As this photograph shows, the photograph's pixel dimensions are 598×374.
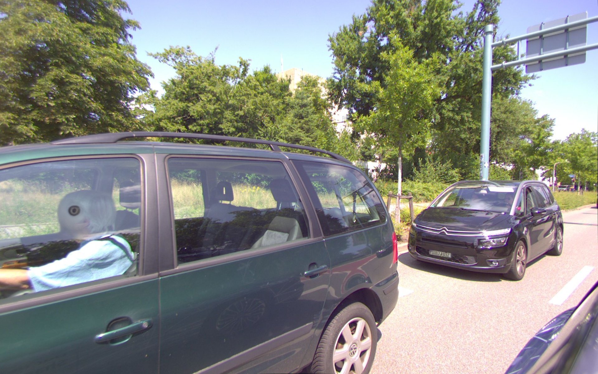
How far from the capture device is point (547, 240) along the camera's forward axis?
623 centimetres

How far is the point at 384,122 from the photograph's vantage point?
8528mm

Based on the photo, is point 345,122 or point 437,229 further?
point 345,122

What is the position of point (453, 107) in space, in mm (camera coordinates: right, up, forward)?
(11626, 5351, 22755)

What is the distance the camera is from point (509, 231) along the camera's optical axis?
4.75 meters

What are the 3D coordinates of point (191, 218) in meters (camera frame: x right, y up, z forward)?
(-1.01, -0.33, 3.02)

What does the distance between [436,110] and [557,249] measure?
18.8 meters

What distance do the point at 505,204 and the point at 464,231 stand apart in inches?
93.0

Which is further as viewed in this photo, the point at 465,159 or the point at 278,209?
the point at 465,159

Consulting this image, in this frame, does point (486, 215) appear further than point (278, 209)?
Yes

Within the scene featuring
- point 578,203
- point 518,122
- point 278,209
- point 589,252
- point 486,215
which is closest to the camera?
point 278,209

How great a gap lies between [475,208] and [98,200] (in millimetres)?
5805

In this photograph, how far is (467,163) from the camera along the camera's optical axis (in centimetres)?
2849

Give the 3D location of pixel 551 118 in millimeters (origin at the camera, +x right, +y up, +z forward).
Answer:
(29131, 7143, 35171)

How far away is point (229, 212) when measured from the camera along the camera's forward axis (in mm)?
3376

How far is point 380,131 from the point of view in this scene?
9104mm

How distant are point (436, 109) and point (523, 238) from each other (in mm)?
20637

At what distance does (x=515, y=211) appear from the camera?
5.13 meters

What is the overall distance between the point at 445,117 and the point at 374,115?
18.6m

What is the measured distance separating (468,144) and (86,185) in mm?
41670

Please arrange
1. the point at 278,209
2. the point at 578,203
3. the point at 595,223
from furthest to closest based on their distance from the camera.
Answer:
the point at 578,203 > the point at 595,223 > the point at 278,209

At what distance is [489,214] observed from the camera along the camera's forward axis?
5.12m

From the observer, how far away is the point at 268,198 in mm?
2084
